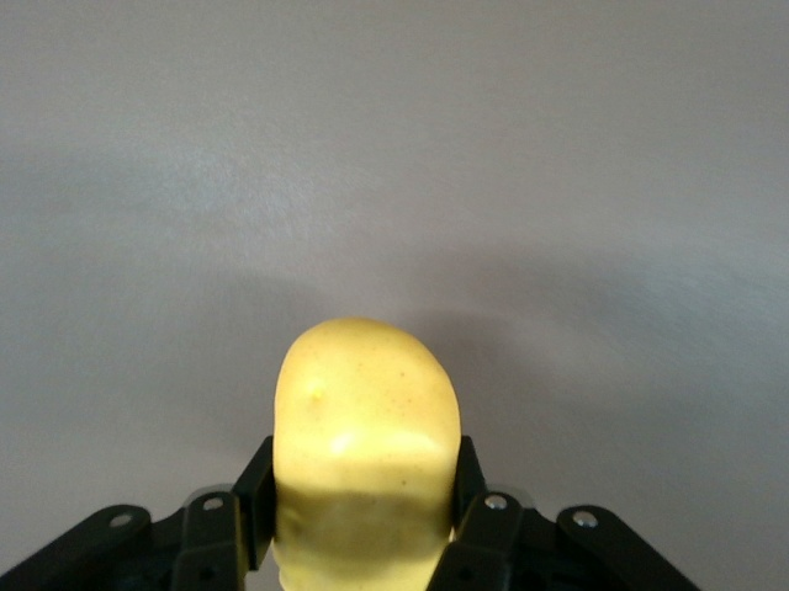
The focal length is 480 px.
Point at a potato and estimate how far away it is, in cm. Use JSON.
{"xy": [365, 403], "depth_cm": 11.9}
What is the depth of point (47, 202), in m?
0.228
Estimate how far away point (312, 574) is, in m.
0.124
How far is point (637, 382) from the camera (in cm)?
21.2
